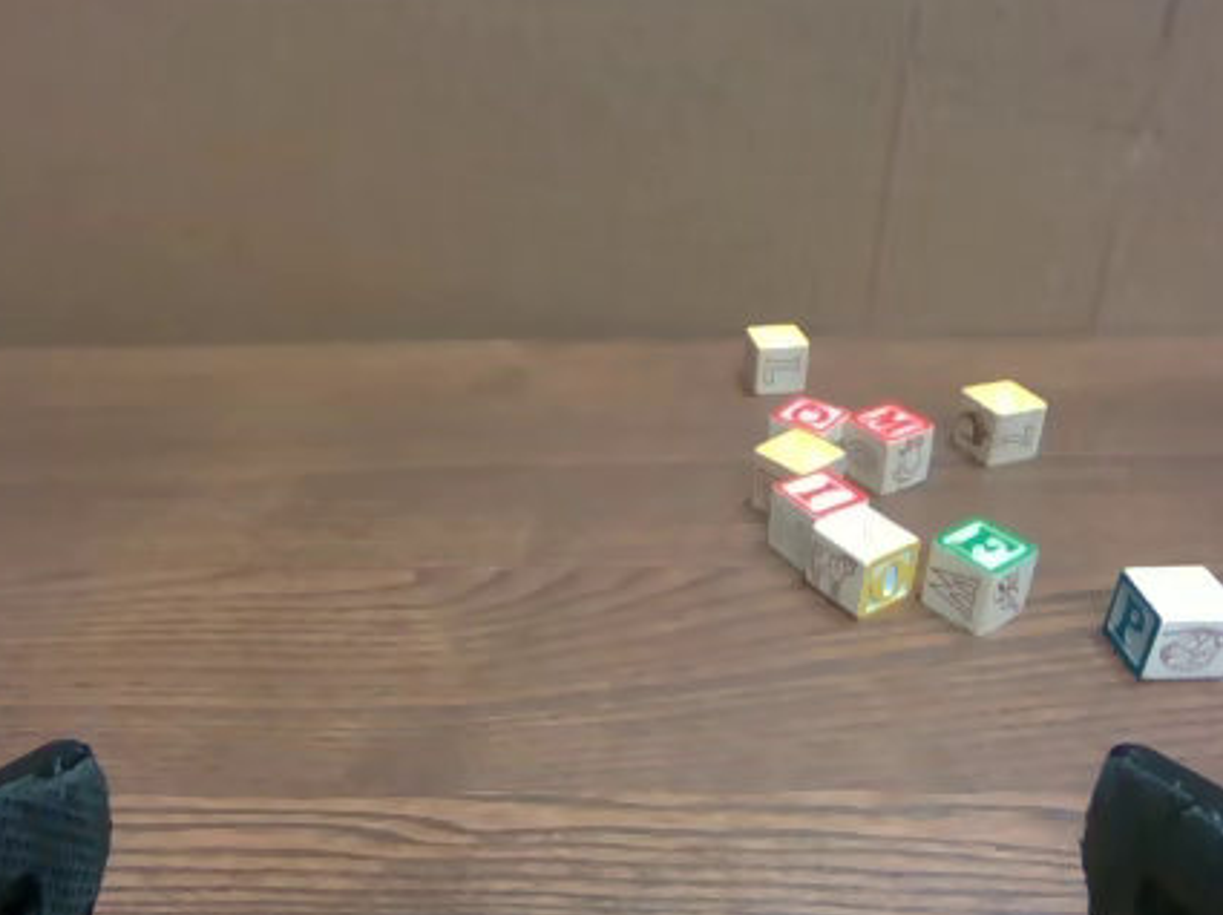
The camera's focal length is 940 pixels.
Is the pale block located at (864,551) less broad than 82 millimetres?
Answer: Yes.
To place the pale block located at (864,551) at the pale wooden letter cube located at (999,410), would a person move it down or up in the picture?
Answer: Up.
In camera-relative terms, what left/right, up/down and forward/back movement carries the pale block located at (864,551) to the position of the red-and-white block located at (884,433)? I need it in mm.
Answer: Right by 32 millimetres, then up by 48 millimetres, then forward by 77 millimetres.
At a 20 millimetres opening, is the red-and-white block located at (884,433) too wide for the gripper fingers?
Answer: Yes.
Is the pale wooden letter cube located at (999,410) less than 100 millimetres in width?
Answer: Yes.
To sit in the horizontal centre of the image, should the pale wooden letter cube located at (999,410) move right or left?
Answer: Left.
